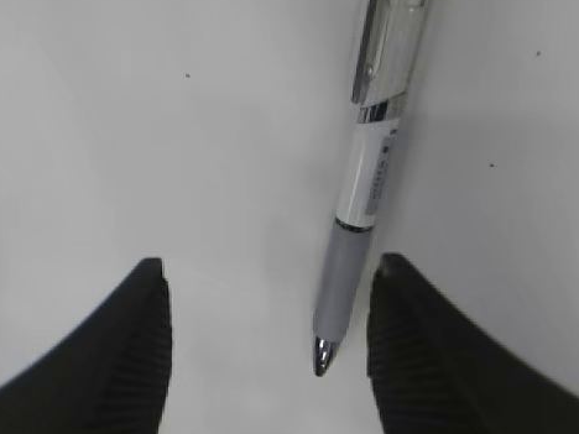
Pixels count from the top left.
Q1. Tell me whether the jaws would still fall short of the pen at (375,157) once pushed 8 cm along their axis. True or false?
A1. false

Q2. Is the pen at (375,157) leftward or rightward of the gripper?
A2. right

